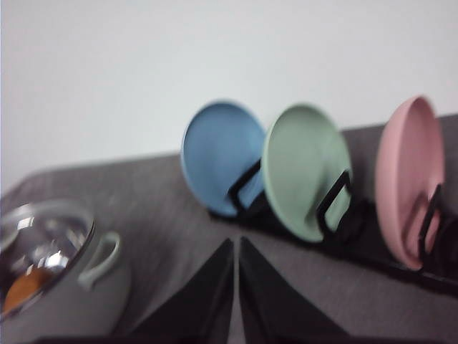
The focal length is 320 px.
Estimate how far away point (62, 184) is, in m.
0.906
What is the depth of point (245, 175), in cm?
54.8
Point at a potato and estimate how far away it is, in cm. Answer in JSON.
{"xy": [25, 287], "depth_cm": 41.2}
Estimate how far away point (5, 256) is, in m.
0.498
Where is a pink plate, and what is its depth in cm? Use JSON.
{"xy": [408, 180], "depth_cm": 41.7}
